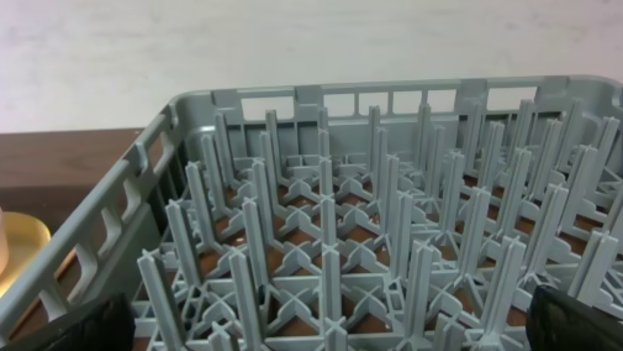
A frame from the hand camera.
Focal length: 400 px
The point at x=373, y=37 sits 55 cm from the camera.
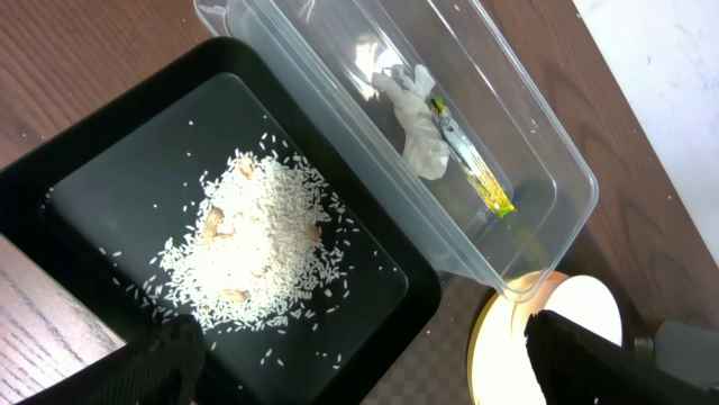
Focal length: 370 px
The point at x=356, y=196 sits 31 cm from the camera.
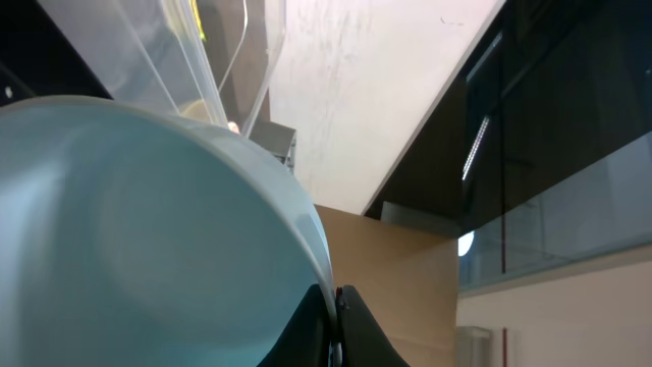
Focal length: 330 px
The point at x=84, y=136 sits 10 cm from the camera.
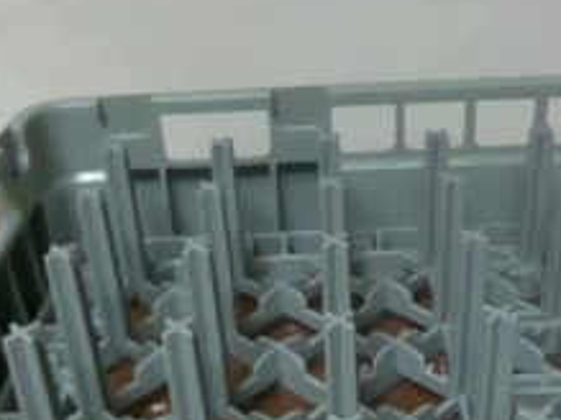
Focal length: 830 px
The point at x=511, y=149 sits 46 cm from the camera.
